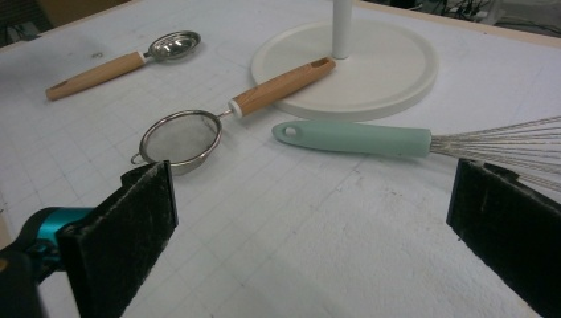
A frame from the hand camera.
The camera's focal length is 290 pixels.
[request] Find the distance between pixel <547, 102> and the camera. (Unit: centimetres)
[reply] 25.8 cm
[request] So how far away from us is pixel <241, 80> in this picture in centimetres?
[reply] 33.9 cm
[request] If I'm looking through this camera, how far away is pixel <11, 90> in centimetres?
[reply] 38.4 cm
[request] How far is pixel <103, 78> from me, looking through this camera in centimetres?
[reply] 36.3 cm
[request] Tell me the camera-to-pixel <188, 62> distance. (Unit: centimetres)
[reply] 38.2 cm
